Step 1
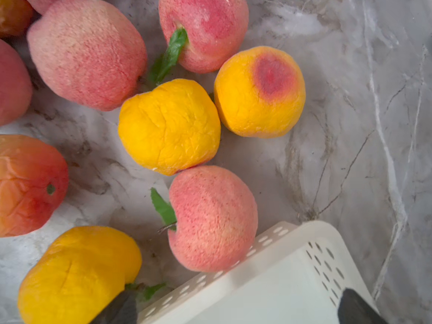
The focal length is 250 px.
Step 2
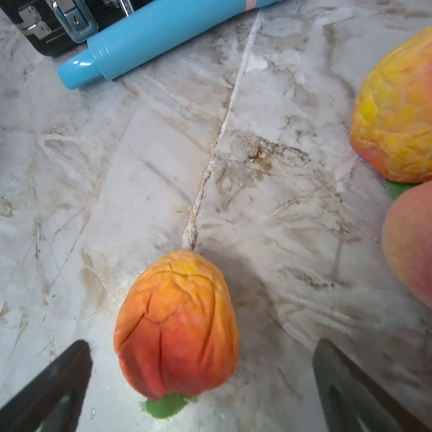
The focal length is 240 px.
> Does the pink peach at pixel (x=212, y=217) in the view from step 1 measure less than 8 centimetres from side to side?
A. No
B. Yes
B.
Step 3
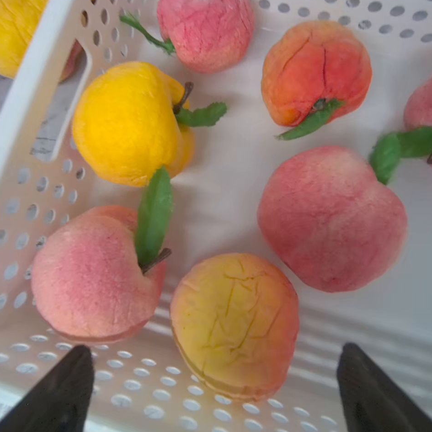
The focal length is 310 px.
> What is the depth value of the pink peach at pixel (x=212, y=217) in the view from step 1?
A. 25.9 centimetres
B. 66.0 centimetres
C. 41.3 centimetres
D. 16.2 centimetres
D.
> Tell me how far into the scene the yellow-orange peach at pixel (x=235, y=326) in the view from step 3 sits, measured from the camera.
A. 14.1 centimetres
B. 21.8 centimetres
A.
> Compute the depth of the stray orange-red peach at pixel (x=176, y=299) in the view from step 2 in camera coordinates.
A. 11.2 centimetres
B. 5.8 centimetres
A.
